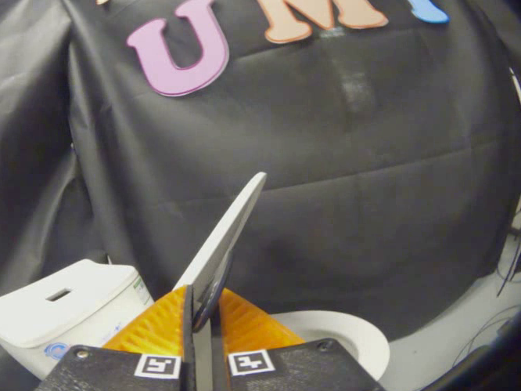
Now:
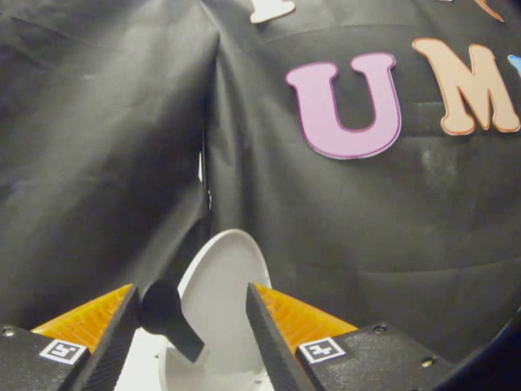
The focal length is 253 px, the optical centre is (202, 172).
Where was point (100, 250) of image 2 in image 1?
out of view
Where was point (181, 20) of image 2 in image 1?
[38, 22]
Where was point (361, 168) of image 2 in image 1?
[205, 98]
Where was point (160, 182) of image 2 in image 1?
[27, 158]
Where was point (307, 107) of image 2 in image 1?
[146, 61]
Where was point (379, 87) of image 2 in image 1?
[202, 24]
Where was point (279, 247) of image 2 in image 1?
[150, 190]
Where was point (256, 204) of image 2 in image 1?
[121, 154]
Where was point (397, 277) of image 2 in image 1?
[274, 194]
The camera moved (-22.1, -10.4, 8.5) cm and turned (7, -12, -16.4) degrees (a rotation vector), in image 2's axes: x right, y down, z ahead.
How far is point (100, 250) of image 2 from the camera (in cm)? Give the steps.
Same point in image 1: out of view, so can't triangulate
Estimated depth ~ 39.5 cm
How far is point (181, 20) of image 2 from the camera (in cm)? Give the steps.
Same point in image 1: (38, 22)
Lens distortion: too large to triangulate
Estimated depth ~ 79.2 cm
